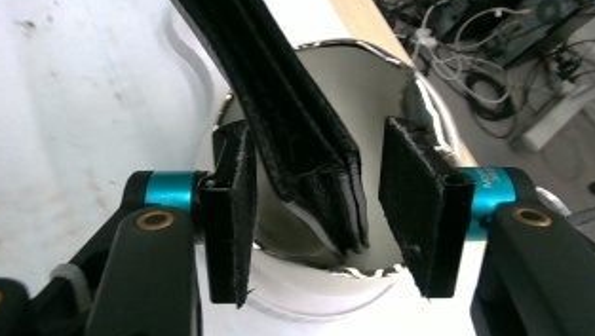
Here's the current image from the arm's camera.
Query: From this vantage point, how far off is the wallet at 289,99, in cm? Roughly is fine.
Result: 11 cm.
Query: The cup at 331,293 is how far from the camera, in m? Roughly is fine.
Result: 0.20 m.
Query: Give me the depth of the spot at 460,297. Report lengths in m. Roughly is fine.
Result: 0.31 m.
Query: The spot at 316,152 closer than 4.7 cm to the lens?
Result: No.
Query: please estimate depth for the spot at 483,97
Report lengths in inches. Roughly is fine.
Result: 58 in.
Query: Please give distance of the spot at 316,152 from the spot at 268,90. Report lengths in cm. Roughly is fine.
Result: 2 cm.
